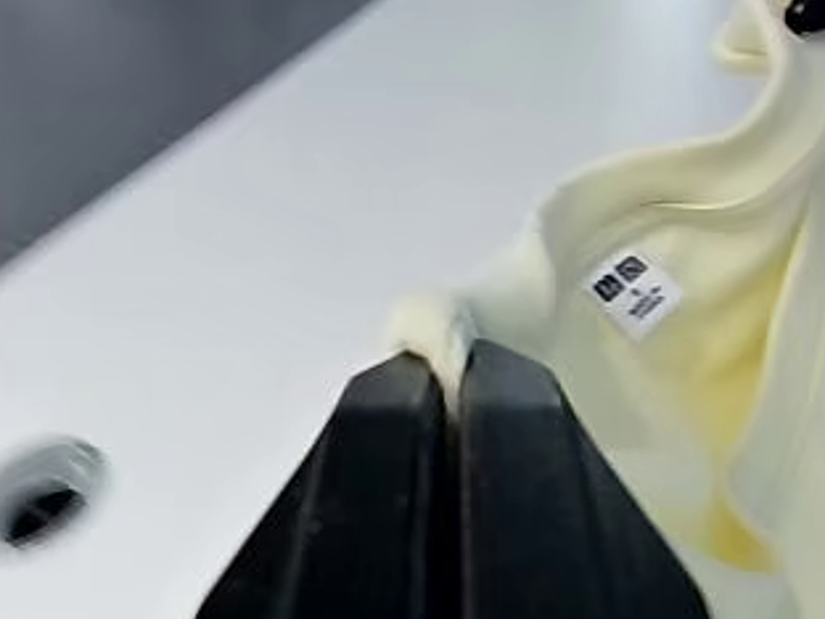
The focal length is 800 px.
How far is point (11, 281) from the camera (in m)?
0.49
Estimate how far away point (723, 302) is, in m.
0.16
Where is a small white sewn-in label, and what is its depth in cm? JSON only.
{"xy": [628, 284], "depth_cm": 14.7}
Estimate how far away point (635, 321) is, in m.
0.15
